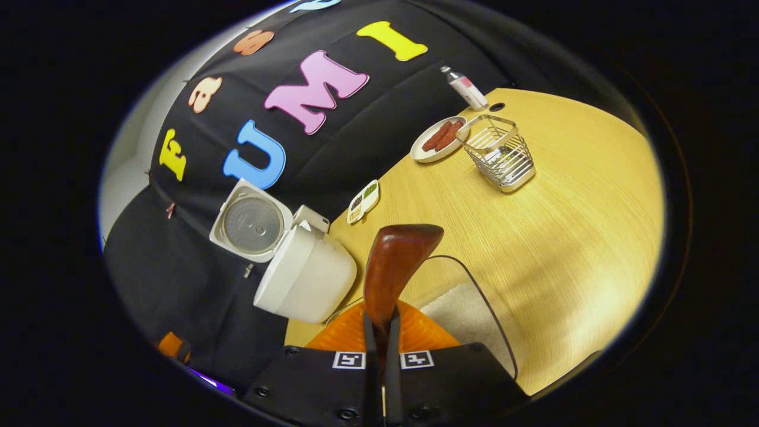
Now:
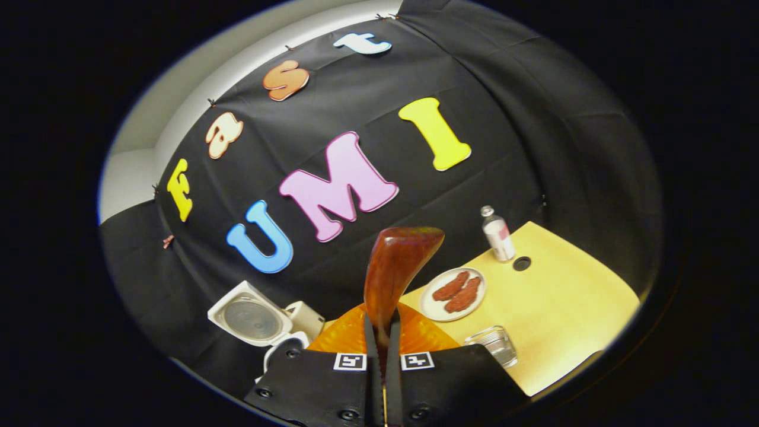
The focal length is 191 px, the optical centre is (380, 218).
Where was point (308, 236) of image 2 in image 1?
[297, 134]
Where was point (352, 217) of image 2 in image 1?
[333, 105]
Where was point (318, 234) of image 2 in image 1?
[306, 128]
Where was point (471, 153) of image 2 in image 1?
[427, 49]
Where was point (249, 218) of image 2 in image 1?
[240, 140]
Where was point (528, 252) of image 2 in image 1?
[501, 101]
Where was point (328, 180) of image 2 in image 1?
[306, 84]
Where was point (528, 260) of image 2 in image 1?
[502, 104]
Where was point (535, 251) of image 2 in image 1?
[508, 99]
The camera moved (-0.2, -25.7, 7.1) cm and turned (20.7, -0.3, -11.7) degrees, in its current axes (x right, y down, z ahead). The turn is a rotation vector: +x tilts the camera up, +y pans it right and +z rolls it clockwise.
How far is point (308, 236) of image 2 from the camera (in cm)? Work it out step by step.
Match in image 1: (297, 134)
Lens distortion: too large to triangulate
Depth ≈ 66.7 cm
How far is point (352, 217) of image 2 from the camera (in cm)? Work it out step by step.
Match in image 1: (333, 105)
Lens distortion: too large to triangulate
Depth ≈ 65.2 cm
